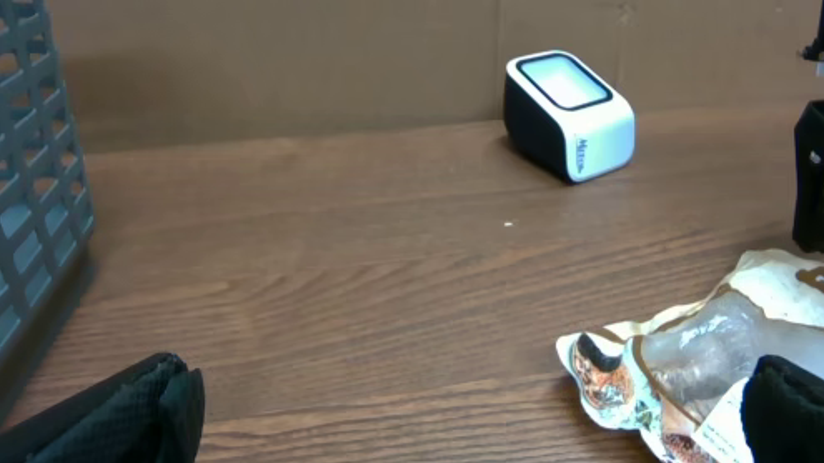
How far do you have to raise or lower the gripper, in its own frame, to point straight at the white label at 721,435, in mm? down by 130 mm
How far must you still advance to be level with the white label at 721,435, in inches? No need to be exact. 4 in
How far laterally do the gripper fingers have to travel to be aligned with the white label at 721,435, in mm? right by 120 mm
